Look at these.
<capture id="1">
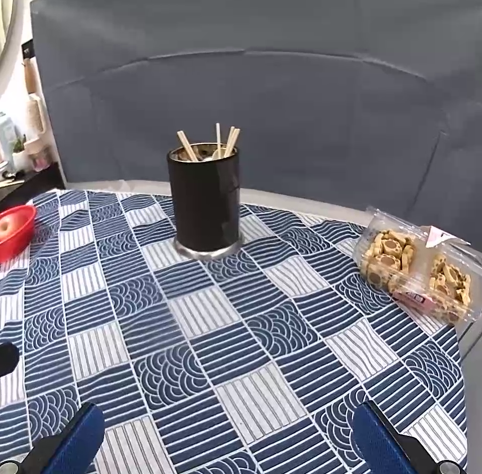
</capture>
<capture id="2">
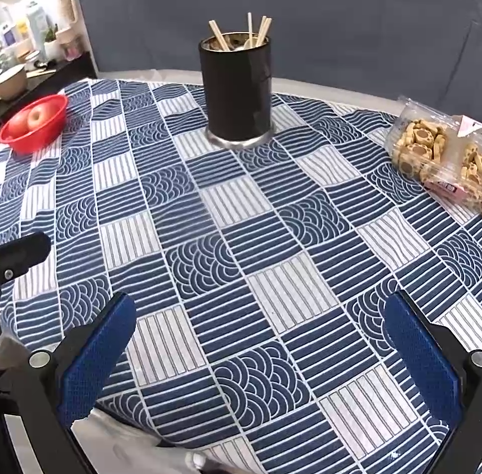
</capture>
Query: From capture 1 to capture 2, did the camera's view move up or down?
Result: Down.
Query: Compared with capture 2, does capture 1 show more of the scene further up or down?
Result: Up.
